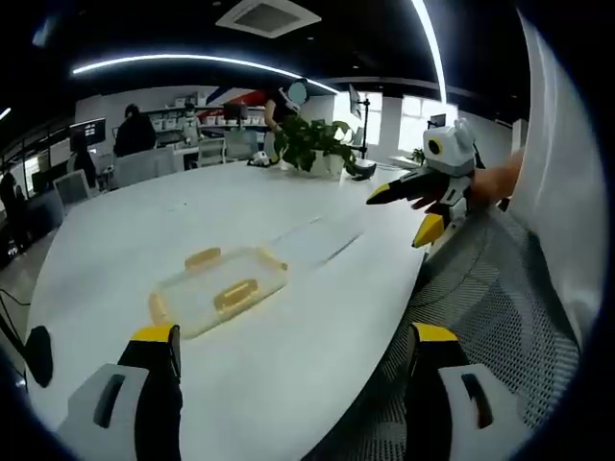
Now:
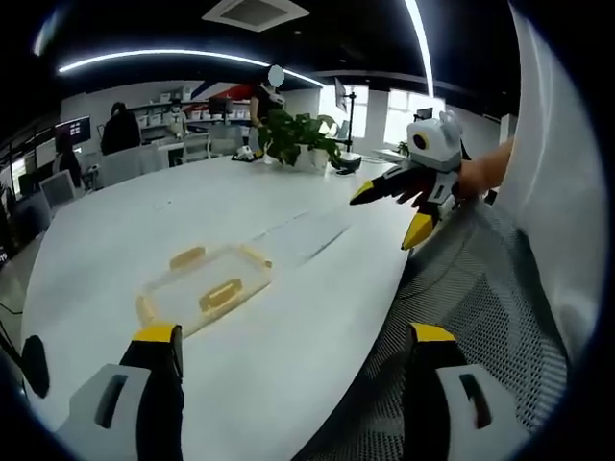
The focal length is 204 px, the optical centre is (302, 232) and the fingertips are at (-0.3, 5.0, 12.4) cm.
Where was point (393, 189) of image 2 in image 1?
[408, 193]
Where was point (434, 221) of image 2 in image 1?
[446, 221]
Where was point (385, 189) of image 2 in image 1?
[400, 193]
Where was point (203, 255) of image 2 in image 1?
[218, 256]
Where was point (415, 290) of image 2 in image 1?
[430, 296]
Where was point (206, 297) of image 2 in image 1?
[220, 296]
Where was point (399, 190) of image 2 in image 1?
[414, 195]
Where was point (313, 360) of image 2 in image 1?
[326, 363]
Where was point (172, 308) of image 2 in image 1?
[184, 306]
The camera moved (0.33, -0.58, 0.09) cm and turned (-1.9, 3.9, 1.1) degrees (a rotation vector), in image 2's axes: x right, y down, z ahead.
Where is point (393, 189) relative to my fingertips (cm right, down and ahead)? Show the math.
Match in image 1: (408, 193)
Lens distortion: too large to triangulate
Estimated depth ≈ 29.3 cm
Right of the camera ≈ 14.3 cm
Down from the camera ≈ -6.7 cm
From the fingertips = (right, down, depth) − fingertips = (14.3, -6.7, 29.3) − (-0.3, 5.0, 12.4) = (14.6, -11.7, 16.9) cm
Between the fingers? no
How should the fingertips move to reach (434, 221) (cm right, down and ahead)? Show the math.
Match in image 1: (446, 221)
Lens distortion: too large to triangulate
Estimated depth ≈ 21.7 cm
Right of the camera ≈ 16.6 cm
Down from the camera ≈ -1.4 cm
From the fingertips = (right, down, depth) − fingertips = (16.6, -1.4, 21.7) − (-0.3, 5.0, 12.4) = (16.9, -6.4, 9.3) cm
Between the fingers? no
